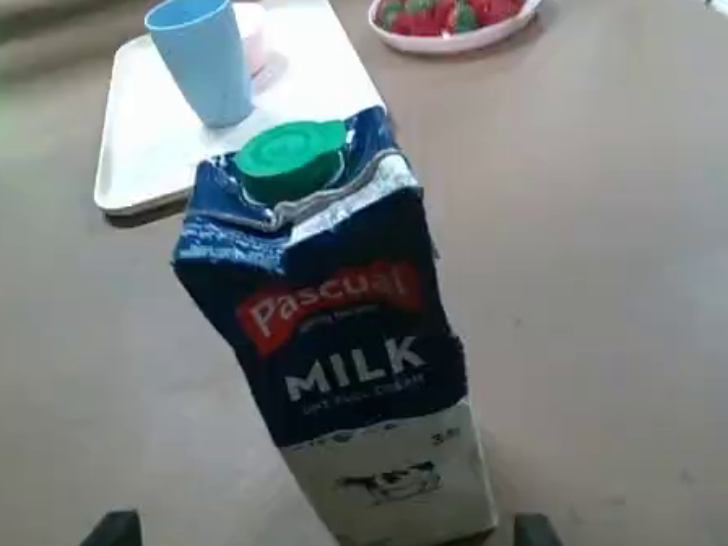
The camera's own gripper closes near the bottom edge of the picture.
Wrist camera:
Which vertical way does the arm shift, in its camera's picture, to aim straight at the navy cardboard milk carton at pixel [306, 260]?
Up.
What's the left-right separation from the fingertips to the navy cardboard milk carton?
Left 0.7 cm.
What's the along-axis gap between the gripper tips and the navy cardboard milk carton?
Approximately 1.5 cm.
